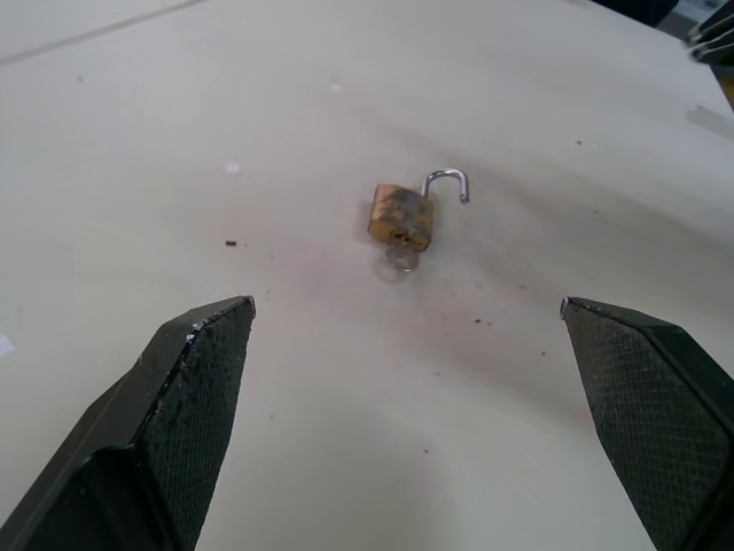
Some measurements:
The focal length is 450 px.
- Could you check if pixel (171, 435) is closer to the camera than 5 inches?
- Yes
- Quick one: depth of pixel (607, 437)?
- Approximately 3.2 inches
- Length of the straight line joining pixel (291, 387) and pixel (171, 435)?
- Approximately 1.7 inches
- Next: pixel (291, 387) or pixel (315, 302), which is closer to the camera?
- Pixel (291, 387)
